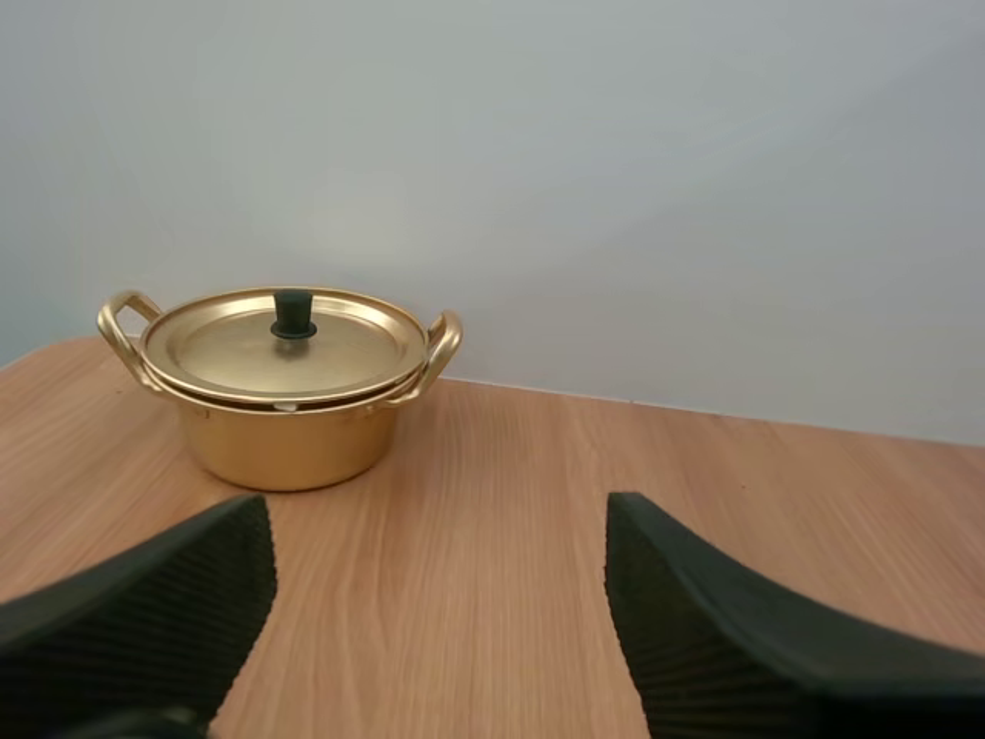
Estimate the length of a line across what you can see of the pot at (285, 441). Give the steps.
True size ~ 12.5 cm
Edges: (279, 288), (279, 491)
Apparent size = 491 - 288 = 203 px
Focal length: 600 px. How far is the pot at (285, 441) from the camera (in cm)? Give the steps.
Distance from the camera = focal length * true size / apparent size = 600 * 12.5 / 203 = 36.9 cm
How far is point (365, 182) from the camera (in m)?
0.44
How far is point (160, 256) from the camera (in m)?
0.48
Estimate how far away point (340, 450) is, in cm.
35.6
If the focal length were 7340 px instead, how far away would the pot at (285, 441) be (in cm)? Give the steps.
Distance from the camera = focal length * true size / apparent size = 7340 * 12.5 / 203 = 452.0 cm
